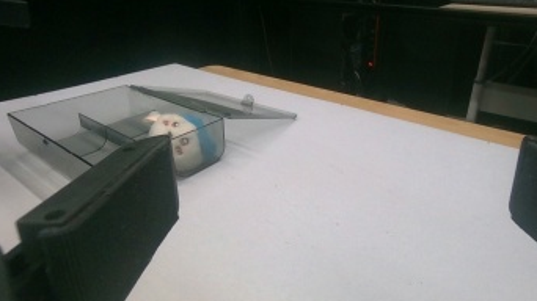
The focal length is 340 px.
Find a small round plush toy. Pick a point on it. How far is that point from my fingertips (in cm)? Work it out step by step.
Where the fingertips would meet: at (330, 149), depth: about 11.2 cm
Small round plush toy: at (182, 127), depth: about 32.6 cm
Forward = object depth - fingertip depth = 32.6 - 11.2 = 21.4 cm
Right of the fingertips: about -12.4 cm
Down from the fingertips: about -0.5 cm
Distance = sqrt(forward^2 + right^2 + down^2) = sqrt(21.4^2 + (-12.4)^2 + (-0.5)^2) = 24.7 cm
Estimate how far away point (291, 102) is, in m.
0.51
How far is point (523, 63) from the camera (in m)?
1.89
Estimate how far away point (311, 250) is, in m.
0.24
